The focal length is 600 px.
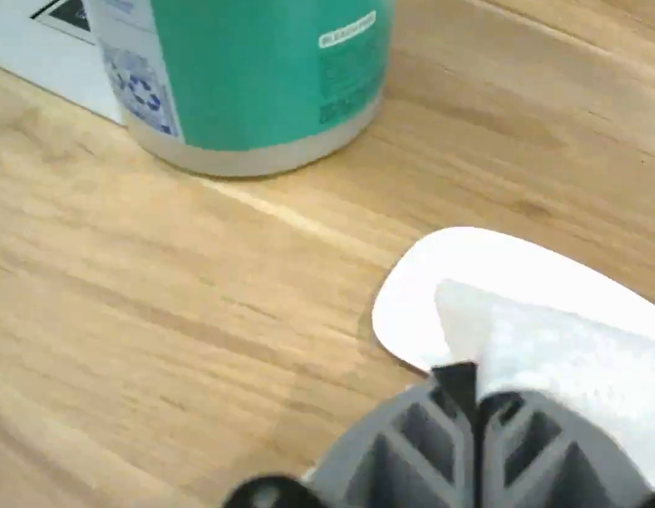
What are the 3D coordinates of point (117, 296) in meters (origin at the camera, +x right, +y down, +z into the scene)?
(-0.068, 0.014, 0.205)

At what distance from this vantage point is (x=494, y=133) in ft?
0.797

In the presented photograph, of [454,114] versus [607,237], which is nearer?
[607,237]

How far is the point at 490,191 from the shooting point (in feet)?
0.741

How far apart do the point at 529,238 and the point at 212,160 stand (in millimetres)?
118

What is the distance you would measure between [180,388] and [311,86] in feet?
0.334

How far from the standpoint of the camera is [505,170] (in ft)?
0.762

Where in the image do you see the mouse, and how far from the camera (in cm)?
(422,304), 18.6 cm

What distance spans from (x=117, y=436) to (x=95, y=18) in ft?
0.406

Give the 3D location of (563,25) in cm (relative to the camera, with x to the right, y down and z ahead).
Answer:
(11.9, -11.9, 28.6)

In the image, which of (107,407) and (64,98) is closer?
(107,407)

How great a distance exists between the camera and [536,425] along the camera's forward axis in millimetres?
92

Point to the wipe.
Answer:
[626, 381]

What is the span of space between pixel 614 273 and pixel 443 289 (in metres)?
0.070

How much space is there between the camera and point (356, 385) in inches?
7.30

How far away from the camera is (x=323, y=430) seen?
0.586ft

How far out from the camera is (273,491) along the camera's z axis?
8.4cm

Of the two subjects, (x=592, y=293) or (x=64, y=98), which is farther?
(x=64, y=98)

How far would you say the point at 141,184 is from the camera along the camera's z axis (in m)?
0.230
